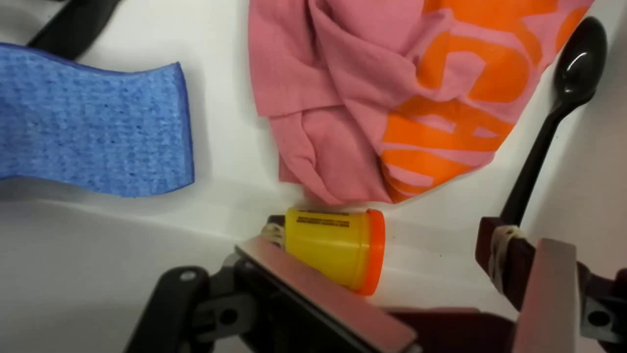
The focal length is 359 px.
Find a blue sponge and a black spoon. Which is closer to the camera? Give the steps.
Blue sponge: pixel (93, 128), depth ≈ 17.7 cm
Black spoon: pixel (534, 153), depth ≈ 24.3 cm
Comparison: 17.7 < 24.3
Closer: blue sponge
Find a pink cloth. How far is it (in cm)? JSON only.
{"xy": [332, 102], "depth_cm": 18.9}
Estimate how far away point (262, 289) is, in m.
0.102
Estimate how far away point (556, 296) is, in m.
0.092
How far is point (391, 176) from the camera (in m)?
0.199
